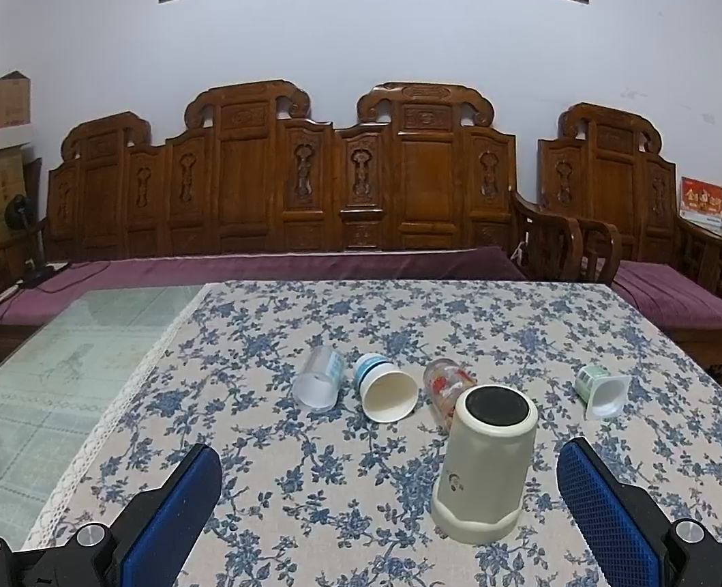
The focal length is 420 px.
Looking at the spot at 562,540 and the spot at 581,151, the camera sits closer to the spot at 562,540.
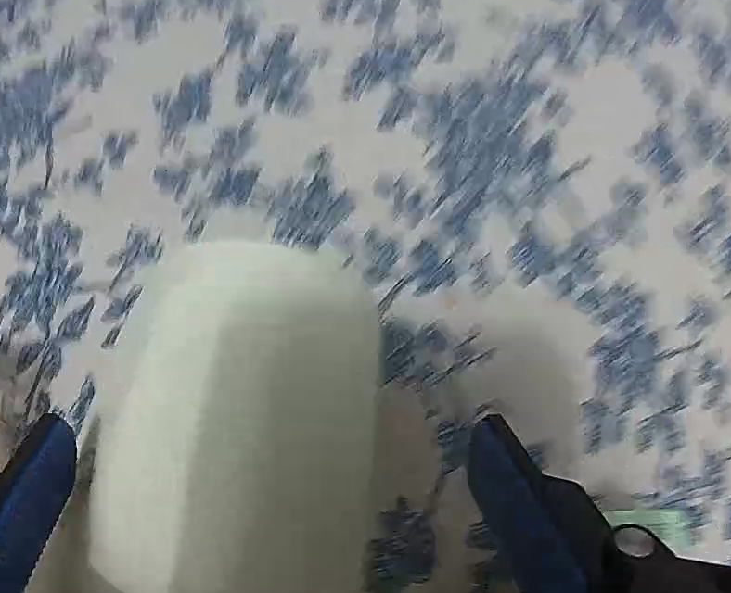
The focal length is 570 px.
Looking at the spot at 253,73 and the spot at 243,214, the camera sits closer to the spot at 243,214.
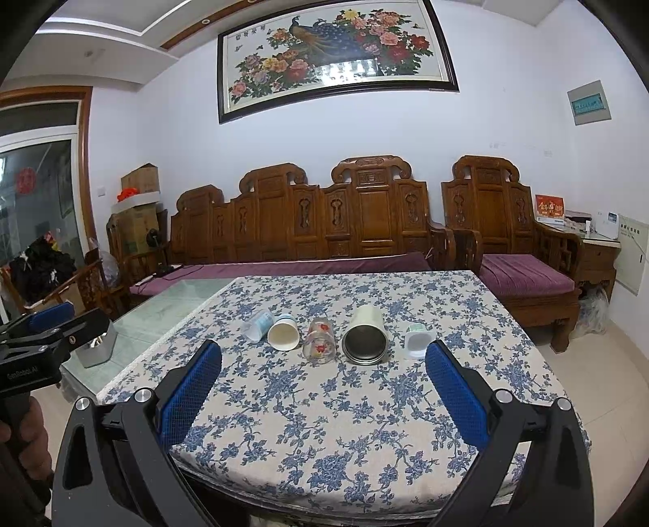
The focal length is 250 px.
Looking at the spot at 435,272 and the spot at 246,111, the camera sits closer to the spot at 435,272.
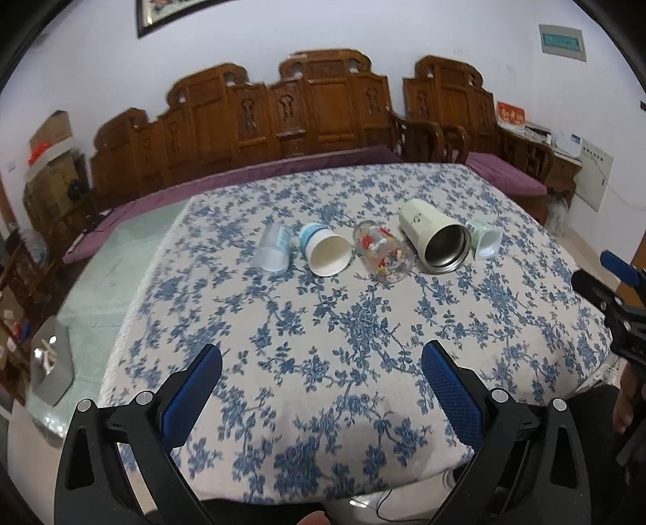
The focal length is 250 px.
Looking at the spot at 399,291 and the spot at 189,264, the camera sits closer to the spot at 399,291.
